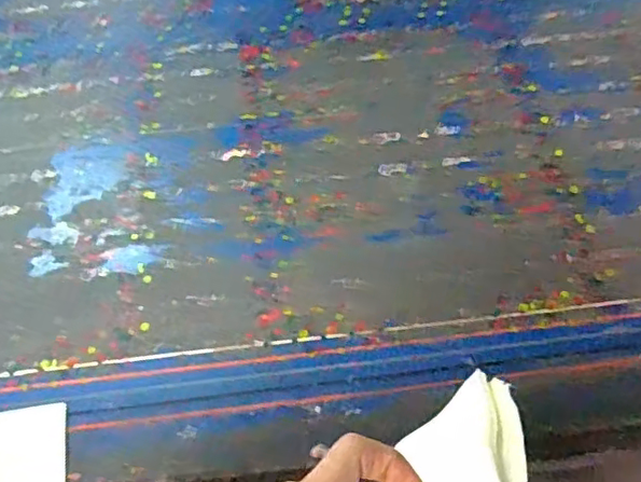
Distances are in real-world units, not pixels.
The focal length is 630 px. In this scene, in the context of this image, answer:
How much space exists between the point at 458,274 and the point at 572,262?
12.3cm

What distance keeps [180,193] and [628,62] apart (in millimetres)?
615

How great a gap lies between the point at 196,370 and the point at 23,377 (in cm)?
16.7

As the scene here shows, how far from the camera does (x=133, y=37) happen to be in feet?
3.02

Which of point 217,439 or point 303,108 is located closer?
point 217,439

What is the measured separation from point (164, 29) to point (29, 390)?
56.7cm

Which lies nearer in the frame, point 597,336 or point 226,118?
point 597,336

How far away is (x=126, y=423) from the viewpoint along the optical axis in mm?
589

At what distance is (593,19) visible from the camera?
0.90 meters

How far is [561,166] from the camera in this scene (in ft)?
2.44

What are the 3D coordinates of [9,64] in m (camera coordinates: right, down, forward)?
(-0.442, -0.250, 0.906)

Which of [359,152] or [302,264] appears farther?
[359,152]

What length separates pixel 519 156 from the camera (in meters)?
0.76

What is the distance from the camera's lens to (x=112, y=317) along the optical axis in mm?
647

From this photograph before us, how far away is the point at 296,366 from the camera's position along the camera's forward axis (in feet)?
2.00

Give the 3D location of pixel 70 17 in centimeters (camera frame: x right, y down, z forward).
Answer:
(-37.6, -33.5, 96.1)

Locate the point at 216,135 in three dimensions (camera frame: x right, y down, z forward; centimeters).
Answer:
(-13.1, -13.1, 79.2)

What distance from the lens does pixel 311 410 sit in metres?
0.59

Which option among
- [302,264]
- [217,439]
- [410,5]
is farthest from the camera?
[410,5]

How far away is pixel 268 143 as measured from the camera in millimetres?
782

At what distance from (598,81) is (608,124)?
7.8cm

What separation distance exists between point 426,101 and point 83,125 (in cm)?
44.5

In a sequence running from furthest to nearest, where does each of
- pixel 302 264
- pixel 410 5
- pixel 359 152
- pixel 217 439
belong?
pixel 410 5 → pixel 359 152 → pixel 302 264 → pixel 217 439
